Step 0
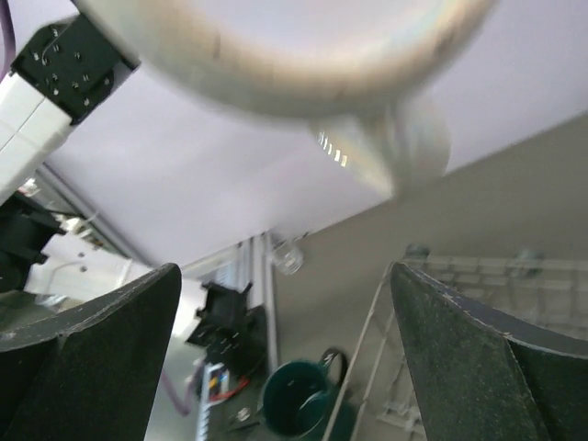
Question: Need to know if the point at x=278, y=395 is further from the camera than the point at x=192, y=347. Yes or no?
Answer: No.

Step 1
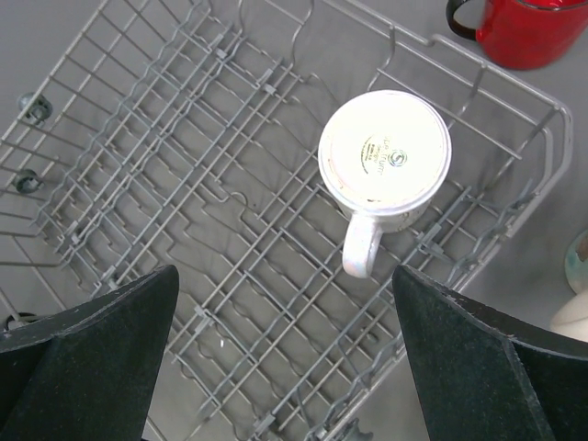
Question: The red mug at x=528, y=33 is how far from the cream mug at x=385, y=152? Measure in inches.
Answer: The Euclidean distance from the cream mug at x=385, y=152 to the red mug at x=528, y=33 measures 7.0 in.

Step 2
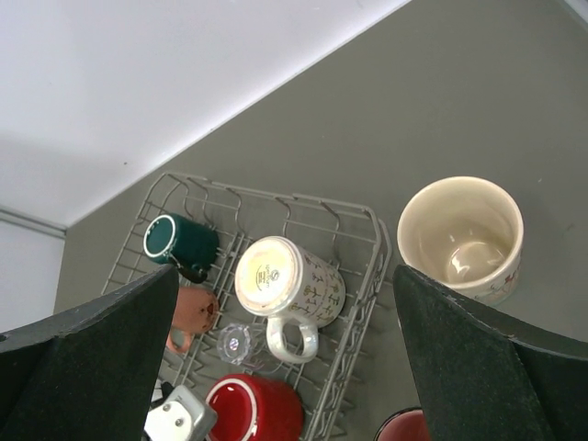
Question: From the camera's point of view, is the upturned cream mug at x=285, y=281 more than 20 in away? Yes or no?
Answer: No.

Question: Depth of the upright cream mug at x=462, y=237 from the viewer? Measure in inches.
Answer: The depth of the upright cream mug at x=462, y=237 is 15.1 in.

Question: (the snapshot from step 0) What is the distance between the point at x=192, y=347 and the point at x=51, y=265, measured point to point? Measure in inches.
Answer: From the point at x=192, y=347 to the point at x=51, y=265 it is 12.7 in.

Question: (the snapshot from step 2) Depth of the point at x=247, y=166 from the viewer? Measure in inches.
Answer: The camera sees the point at x=247, y=166 at a depth of 25.7 in.

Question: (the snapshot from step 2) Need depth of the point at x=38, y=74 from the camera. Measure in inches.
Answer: The depth at the point at x=38, y=74 is 24.4 in.

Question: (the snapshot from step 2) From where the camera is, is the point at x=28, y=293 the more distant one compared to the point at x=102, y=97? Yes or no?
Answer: Yes.

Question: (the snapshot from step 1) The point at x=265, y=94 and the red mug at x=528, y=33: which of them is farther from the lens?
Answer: Depth comparison of the point at x=265, y=94 and the red mug at x=528, y=33: the farther is the point at x=265, y=94.

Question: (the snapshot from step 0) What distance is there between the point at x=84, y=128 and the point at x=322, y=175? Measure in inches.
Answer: Taking depth into account, the point at x=84, y=128 and the point at x=322, y=175 are 17.7 in apart.

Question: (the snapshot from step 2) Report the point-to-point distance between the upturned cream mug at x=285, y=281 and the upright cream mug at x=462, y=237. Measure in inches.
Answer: Between the upturned cream mug at x=285, y=281 and the upright cream mug at x=462, y=237, the distance is 7.7 in.

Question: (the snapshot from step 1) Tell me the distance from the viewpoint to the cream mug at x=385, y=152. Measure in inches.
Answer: Measured from the camera, the cream mug at x=385, y=152 is 9.3 in away.

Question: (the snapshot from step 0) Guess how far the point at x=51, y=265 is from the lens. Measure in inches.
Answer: The depth at the point at x=51, y=265 is 15.1 in.

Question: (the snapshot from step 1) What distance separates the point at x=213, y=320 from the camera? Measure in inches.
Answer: From where the picture was taken, the point at x=213, y=320 is about 15.0 in away.

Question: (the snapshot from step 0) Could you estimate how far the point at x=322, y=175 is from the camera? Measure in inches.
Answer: By my estimate, the point at x=322, y=175 is 28.7 in from the camera.

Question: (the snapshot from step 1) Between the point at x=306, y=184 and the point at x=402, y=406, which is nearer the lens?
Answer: Between the point at x=402, y=406 and the point at x=306, y=184, the one closer to the camera is the point at x=402, y=406.

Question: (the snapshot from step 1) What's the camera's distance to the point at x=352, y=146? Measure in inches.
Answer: The distance between the lens and the point at x=352, y=146 is 9.5 in.

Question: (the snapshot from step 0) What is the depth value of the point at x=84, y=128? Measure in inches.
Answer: The distance from the camera to the point at x=84, y=128 is 25.0 in.

